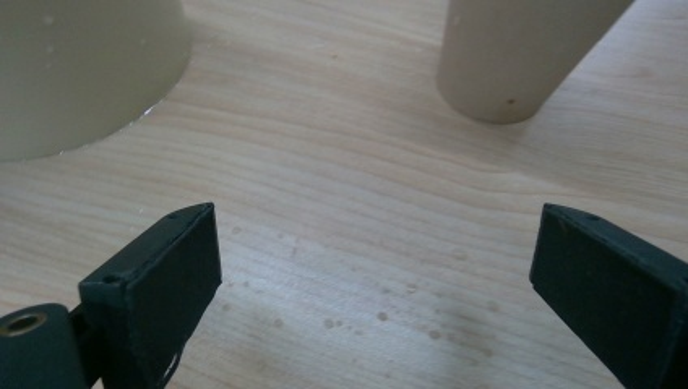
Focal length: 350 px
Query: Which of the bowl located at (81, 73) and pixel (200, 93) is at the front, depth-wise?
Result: The bowl located at (81, 73).
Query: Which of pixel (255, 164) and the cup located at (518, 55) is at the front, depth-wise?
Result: The cup located at (518, 55).
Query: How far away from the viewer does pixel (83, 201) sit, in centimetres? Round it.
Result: 14 cm.
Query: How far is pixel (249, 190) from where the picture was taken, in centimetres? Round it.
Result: 15 cm.
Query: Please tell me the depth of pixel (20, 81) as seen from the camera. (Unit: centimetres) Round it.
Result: 13 cm.
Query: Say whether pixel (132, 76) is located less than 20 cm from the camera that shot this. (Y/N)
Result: Y.
